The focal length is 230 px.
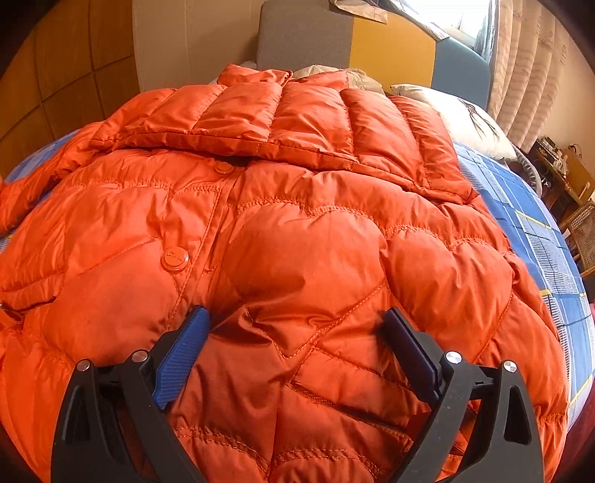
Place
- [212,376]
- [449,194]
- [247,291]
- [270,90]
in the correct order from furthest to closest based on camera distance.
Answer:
[270,90]
[449,194]
[247,291]
[212,376]

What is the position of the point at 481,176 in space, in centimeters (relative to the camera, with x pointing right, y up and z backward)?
(31.6, 12.4, -28.7)

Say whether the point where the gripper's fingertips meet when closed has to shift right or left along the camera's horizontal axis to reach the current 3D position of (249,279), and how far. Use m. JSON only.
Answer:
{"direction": "left", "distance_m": 0.023}

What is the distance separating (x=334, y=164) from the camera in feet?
0.463

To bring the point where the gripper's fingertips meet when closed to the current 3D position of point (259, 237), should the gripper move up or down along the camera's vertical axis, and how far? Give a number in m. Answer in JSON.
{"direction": "up", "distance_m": 0.042}

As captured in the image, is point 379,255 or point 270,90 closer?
point 379,255

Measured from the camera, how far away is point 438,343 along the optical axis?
0.286 feet

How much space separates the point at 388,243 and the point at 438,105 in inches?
28.03

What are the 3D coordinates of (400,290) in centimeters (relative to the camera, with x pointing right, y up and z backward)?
(4.9, -2.0, -10.1)

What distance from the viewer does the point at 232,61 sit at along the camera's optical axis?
36.14 inches

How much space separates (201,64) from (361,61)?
909mm

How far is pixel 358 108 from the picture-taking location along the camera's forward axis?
0.559ft

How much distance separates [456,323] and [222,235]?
128 mm

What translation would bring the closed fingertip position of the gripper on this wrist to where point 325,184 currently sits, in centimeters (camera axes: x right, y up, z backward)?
(1.5, 7.4, 0.0)

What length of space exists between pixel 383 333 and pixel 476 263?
0.067 m

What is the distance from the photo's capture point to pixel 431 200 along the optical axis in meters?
0.140

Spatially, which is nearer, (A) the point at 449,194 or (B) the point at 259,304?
(B) the point at 259,304

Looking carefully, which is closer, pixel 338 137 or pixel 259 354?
pixel 259 354

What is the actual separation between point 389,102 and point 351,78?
2.118 feet

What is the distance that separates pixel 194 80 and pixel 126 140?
1.334m

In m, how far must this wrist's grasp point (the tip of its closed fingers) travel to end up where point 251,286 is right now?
0.042

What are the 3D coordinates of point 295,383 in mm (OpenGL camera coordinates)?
(-1, -52, -77)

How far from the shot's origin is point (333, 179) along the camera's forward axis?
0.132m

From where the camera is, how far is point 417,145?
161 mm

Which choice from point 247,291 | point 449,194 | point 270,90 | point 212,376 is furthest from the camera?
point 270,90

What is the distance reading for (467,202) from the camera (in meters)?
0.142

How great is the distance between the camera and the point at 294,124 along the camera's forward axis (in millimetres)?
154
